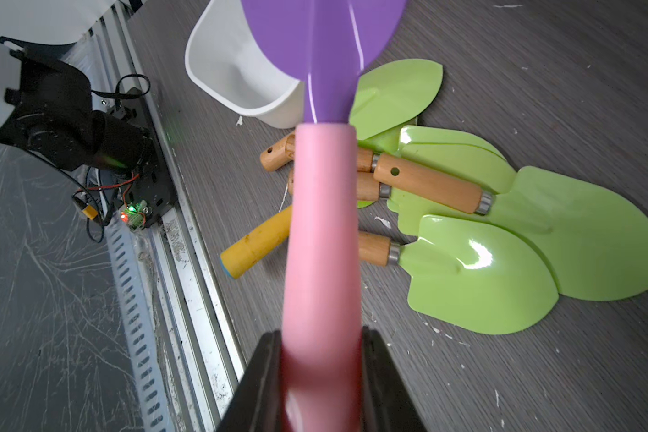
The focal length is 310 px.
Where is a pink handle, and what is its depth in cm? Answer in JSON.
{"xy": [304, 347], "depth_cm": 7.3}
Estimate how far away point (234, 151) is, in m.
0.36
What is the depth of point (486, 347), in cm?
21.8
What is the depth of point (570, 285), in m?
0.21
